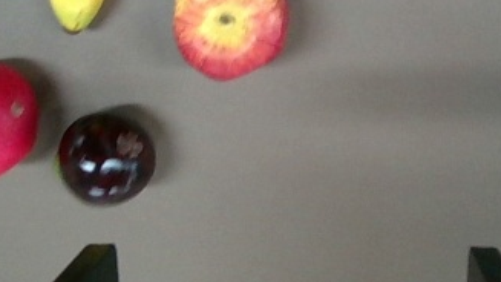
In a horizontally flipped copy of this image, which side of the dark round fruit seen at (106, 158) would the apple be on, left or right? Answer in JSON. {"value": "left"}
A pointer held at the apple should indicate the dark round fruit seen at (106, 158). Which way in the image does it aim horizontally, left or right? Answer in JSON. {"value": "left"}
